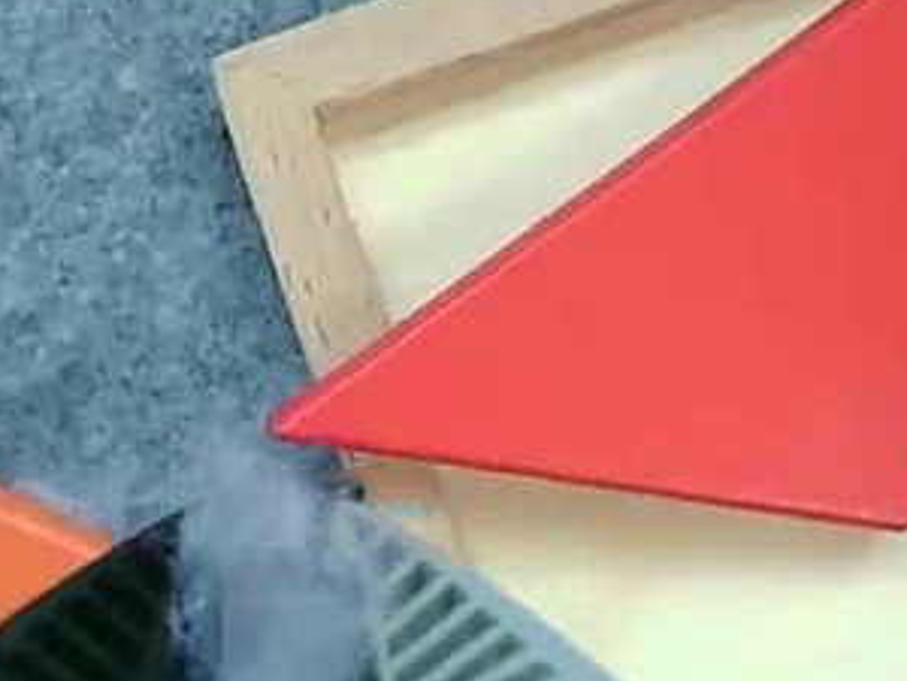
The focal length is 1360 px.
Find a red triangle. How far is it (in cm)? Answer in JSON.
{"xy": [718, 331], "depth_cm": 14.1}
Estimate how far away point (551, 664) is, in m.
0.10
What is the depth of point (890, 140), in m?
0.14
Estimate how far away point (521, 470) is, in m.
0.14
